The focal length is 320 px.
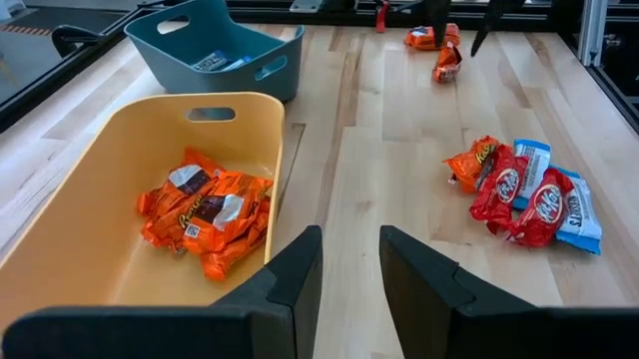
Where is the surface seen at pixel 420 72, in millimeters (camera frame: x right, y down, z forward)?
(137, -154, 450)

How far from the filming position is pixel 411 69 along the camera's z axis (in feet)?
1.498

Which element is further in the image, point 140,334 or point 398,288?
point 398,288

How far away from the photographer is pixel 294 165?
33.3cm

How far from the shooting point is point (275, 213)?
0.776 feet

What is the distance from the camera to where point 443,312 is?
0.202 ft

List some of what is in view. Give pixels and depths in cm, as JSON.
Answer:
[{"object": "yellow bin", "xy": [110, 199], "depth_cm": 25.0}]

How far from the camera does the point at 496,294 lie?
0.204 feet

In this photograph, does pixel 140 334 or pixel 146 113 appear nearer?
pixel 140 334

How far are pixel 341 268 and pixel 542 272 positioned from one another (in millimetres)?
153

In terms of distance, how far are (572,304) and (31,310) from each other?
345 millimetres

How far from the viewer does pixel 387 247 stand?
9.4 centimetres

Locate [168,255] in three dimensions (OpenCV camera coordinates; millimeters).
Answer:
(-124, 59, 260)

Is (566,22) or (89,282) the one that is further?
(566,22)

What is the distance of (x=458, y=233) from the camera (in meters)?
0.270

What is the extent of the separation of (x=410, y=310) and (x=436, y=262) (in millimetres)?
13

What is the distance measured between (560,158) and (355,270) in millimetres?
248

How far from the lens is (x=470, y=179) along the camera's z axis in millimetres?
291
